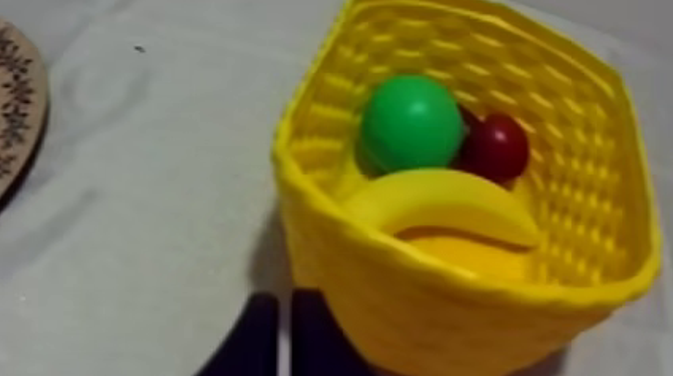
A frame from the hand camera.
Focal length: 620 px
Of the spot at pixel (635, 43) and the yellow toy banana at (459, 203), the lower depth value goes to the yellow toy banana at (459, 203).
Of the small red fruit at (492, 148) and the spot at pixel (253, 13), the one with the larger depth is the spot at pixel (253, 13).
The camera is separated from the green toy fruit at (410, 124) by 14 inches.
The actual distance between the small red fruit at (492, 148) and the yellow toy banana at (459, 203) is close to 2 inches.
